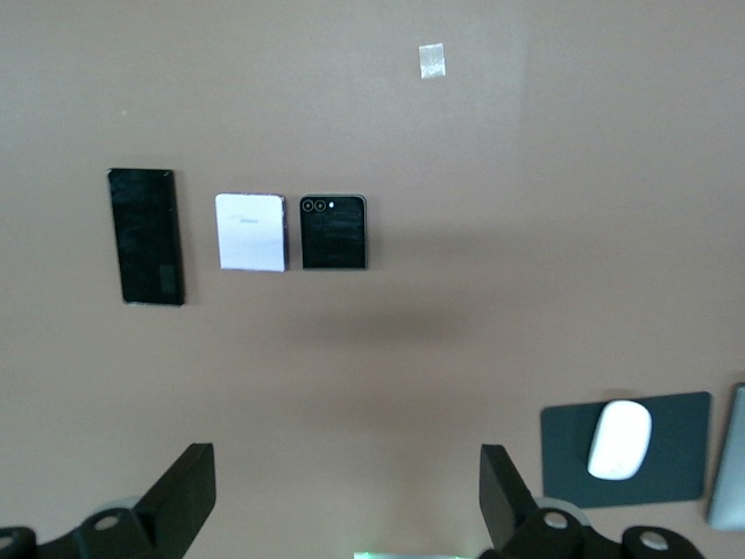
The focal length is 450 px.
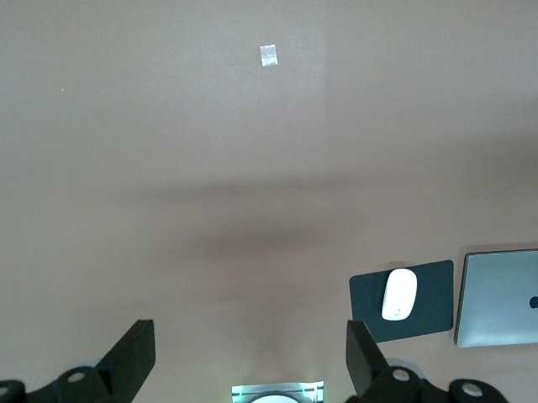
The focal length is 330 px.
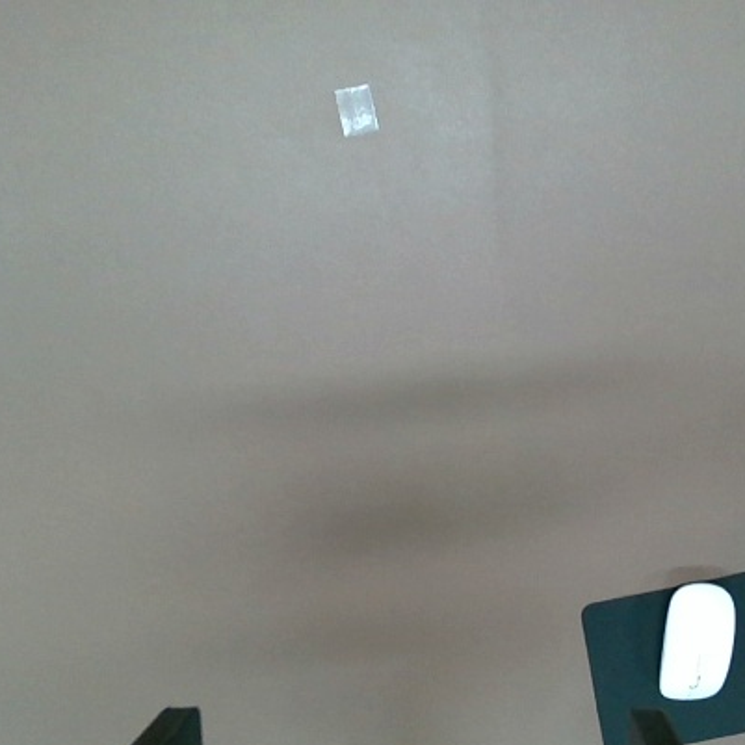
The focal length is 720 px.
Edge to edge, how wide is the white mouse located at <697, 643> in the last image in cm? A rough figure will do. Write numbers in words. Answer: six centimetres
